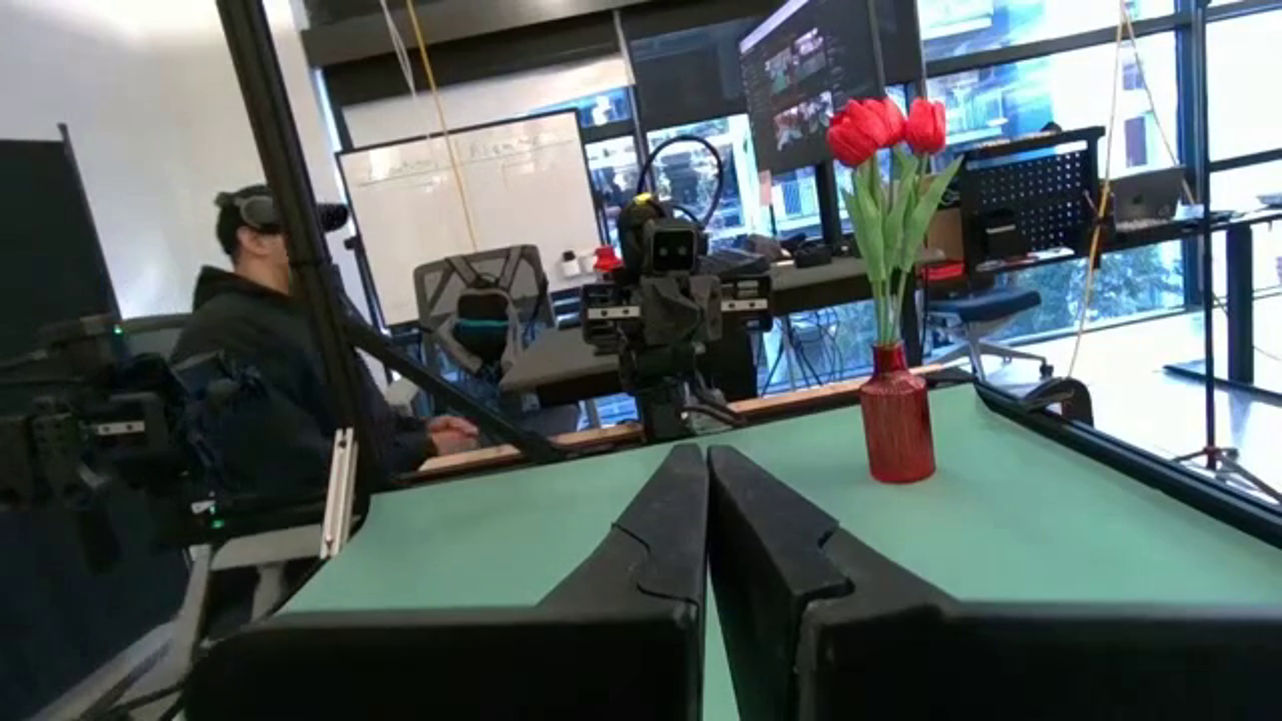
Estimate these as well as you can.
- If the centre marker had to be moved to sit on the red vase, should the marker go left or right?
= right
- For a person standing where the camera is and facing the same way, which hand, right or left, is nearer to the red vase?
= right
